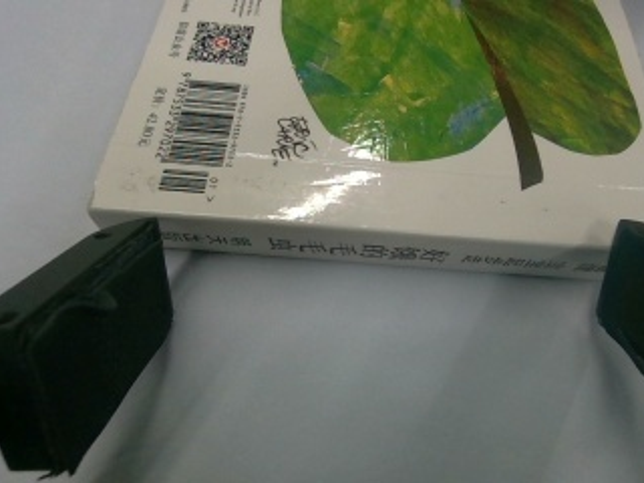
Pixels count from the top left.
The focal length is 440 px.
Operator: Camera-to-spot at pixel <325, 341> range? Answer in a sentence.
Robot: The spot at pixel <325, 341> sits 9.6 cm from the camera.
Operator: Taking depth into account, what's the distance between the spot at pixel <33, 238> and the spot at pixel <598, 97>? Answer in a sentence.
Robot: The estimated distance from the spot at pixel <598, 97> to the spot at pixel <33, 238> is 13.5 cm.
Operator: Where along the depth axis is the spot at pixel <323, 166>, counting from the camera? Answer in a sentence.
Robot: The spot at pixel <323, 166> sits 8.8 cm from the camera.
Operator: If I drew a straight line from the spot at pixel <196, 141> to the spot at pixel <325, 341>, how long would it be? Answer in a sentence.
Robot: The actual distance between the spot at pixel <196, 141> and the spot at pixel <325, 341> is close to 5.0 cm.
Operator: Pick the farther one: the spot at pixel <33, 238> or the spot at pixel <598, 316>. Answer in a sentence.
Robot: Given the spot at pixel <33, 238> and the spot at pixel <598, 316>, the farther one from the lens is the spot at pixel <33, 238>.
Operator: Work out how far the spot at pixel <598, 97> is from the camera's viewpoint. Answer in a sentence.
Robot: Looking through the camera, the spot at pixel <598, 97> is about 9.6 cm away.
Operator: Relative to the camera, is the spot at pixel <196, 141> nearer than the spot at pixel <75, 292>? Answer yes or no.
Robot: No
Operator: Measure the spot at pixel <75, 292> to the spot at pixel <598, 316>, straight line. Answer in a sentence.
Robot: Measured in 3D, the distance from the spot at pixel <75, 292> to the spot at pixel <598, 316> is 9.1 cm.
